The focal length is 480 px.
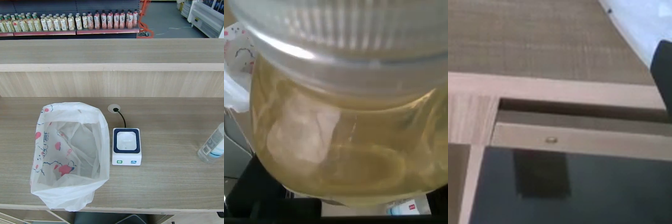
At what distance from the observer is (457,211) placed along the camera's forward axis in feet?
2.94

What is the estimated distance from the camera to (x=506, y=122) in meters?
0.45

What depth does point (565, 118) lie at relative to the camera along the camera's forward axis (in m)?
0.47

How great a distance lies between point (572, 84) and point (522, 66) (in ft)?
0.12

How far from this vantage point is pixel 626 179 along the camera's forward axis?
115.2cm

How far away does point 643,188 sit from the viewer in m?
1.15

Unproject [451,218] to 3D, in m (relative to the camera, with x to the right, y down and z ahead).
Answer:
(-0.196, 0.196, 0.890)

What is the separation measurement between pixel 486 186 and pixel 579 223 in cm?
20.2

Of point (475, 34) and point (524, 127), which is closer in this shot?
point (475, 34)

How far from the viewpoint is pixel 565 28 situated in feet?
1.28

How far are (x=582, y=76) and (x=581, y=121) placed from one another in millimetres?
106

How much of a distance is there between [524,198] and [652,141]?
619mm

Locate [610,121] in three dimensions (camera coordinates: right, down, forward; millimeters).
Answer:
(41, 8, 474)

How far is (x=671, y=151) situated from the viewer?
51.3cm

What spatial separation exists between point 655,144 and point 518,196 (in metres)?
0.61

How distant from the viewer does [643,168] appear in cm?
119.1

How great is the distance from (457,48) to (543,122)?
0.13 meters

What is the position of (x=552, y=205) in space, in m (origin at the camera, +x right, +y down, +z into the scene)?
(-0.023, 0.196, 1.079)

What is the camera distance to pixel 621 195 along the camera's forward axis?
1.13m
